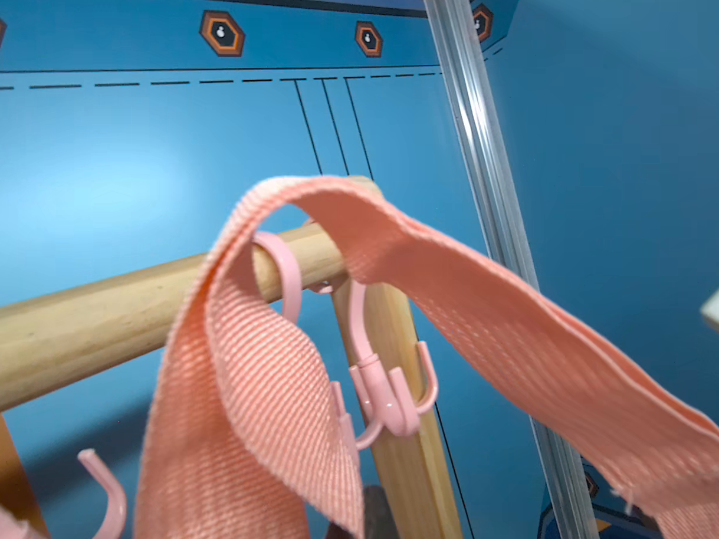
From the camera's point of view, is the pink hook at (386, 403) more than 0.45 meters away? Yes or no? no
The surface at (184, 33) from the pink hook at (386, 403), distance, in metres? As the crow flies, the surface at (184, 33) to the pink hook at (386, 403) is 0.378 meters.
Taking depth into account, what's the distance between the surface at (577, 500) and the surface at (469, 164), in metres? Measured in 3D, the distance from the surface at (577, 500) to the surface at (469, 164) is 0.528 meters.
